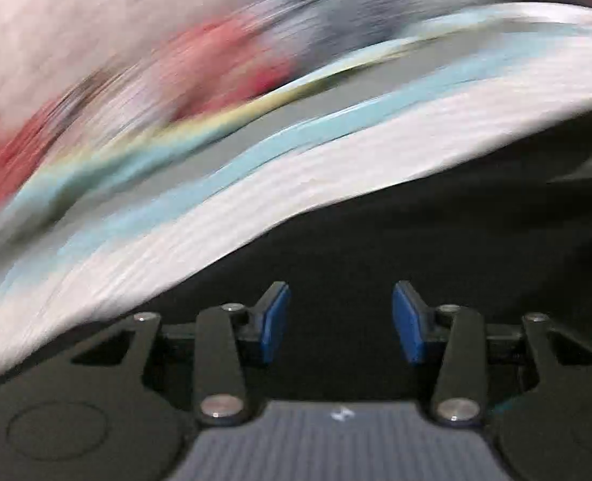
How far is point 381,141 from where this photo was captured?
39.5cm

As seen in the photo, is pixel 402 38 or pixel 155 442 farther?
pixel 402 38

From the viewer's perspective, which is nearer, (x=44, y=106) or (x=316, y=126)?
(x=316, y=126)

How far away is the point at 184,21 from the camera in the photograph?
1207mm

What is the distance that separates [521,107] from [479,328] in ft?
1.057

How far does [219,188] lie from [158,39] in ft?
3.422

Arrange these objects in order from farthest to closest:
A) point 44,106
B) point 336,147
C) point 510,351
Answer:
point 44,106 → point 336,147 → point 510,351

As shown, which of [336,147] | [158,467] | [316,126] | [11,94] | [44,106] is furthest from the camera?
[11,94]

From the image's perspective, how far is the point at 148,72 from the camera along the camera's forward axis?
0.748 metres

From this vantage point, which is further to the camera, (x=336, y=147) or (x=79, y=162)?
(x=79, y=162)

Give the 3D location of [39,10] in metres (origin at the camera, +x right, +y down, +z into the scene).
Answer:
(-0.969, -0.785, 1.055)

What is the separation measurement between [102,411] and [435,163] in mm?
309

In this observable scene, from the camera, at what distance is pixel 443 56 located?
523 mm

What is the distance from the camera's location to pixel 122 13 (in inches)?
44.76

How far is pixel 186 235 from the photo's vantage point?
1.408ft

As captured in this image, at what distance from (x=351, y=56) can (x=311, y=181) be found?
0.401m

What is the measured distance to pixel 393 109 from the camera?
1.480ft

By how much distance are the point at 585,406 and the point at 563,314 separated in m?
0.135

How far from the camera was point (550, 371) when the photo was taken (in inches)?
2.36

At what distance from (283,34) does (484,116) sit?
1.714 ft

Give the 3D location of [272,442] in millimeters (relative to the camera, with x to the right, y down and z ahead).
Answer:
(-4, 29, 53)

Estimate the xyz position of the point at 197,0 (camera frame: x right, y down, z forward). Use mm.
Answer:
(-362, -808, 1173)

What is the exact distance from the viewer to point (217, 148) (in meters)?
0.624
